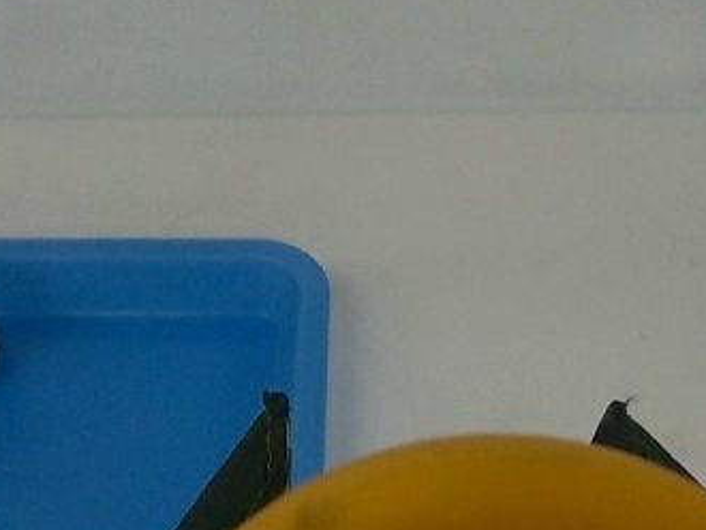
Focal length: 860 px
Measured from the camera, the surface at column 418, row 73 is 55.1 centimetres away.
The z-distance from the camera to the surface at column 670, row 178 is 49.6 centimetres.
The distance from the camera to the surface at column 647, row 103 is 56.3 centimetres.
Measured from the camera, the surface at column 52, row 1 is 52.7 centimetres away.
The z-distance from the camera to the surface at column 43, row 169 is 50.8 centimetres.
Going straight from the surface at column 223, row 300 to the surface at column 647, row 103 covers 32.5 centimetres.
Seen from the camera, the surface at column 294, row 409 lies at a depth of 33.8 centimetres.
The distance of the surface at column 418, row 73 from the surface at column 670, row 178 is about 17.0 centimetres.
